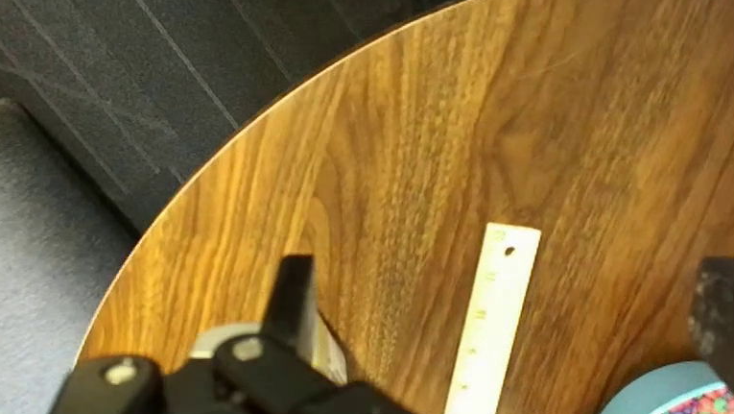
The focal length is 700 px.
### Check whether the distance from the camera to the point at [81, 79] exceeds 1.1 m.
Yes

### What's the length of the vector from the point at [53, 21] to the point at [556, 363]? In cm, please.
Estimated: 122.6 cm.

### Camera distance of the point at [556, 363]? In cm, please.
Its depth is about 43.8 cm.

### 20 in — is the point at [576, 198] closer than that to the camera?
Yes

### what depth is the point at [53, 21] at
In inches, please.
Looks like 52.4 in.

